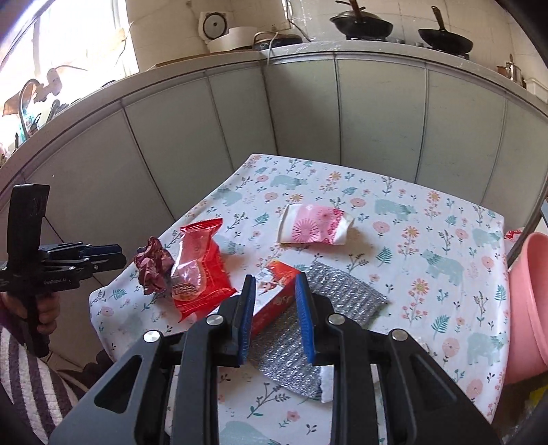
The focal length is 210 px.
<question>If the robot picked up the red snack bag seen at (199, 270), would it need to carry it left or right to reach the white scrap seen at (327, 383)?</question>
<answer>right</answer>
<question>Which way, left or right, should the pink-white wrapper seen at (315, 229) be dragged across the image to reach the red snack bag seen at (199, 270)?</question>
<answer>left</answer>
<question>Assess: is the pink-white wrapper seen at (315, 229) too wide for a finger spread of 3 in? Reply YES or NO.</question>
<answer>NO</answer>
